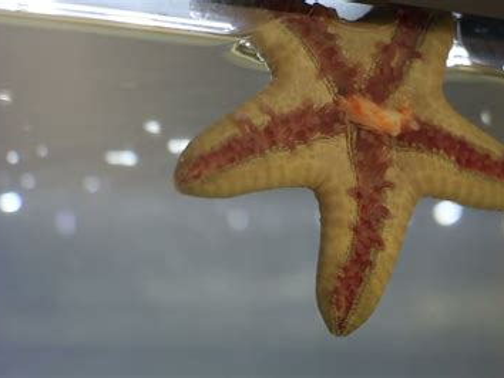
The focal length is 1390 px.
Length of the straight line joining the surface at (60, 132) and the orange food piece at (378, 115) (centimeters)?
~12.7 cm
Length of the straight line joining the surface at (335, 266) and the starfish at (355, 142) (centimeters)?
~5.0 cm
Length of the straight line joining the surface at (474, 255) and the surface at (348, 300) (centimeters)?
~12.4 cm
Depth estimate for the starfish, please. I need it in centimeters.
~53.0 cm
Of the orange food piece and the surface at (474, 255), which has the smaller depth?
the orange food piece
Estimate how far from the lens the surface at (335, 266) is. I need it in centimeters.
~51.3 cm
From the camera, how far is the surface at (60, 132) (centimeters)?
~55.8 cm
